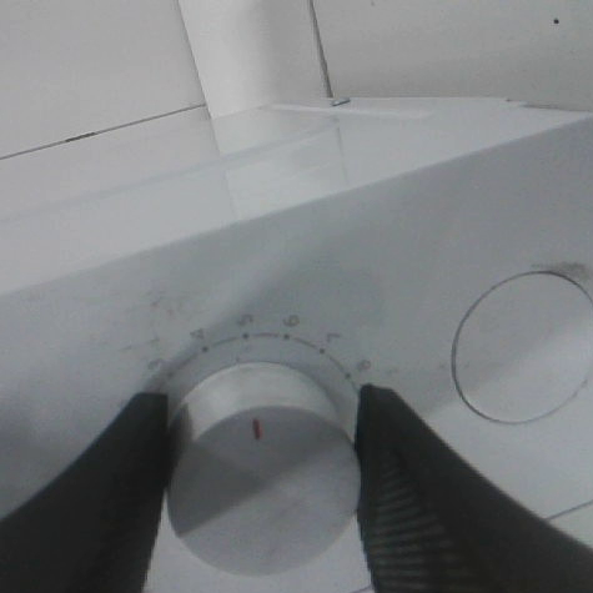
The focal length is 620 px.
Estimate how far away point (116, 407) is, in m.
0.123
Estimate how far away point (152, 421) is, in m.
0.103
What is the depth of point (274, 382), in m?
0.115
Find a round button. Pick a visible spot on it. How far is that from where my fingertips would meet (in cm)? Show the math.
Where the fingertips would meet: pixel (260, 437), depth ≈ 12.0 cm
Round button: pixel (524, 348), depth ≈ 13.7 cm
Ahead = object depth - fingertip depth = 13.7 - 12.0 = 1.7 cm
Right of the fingertips ≈ 5.8 cm
Down from the fingertips ≈ -1.5 cm
Total distance = sqrt(ahead^2 + right^2 + down^2) = sqrt(1.7^2 + 5.8^2 + (-1.5)^2) = 6.2 cm
